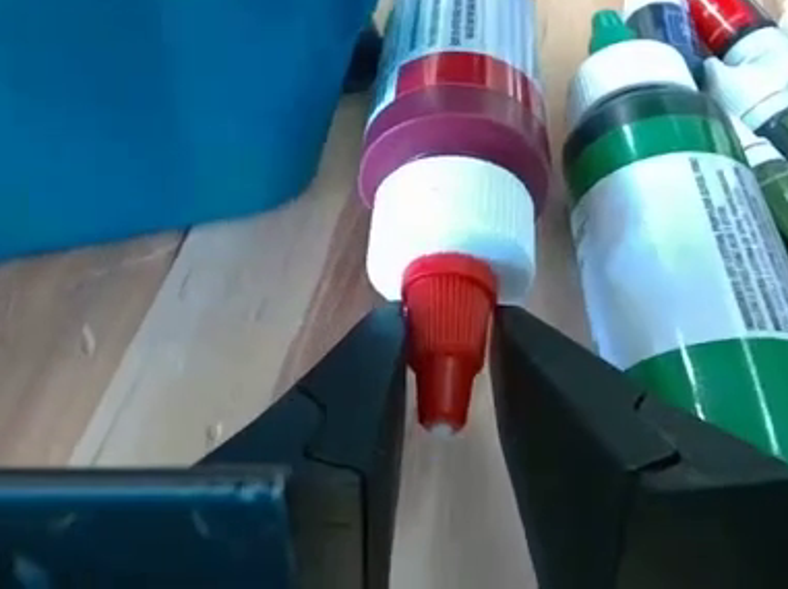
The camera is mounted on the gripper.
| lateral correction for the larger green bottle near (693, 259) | right |
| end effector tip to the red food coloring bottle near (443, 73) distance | 2 inches |
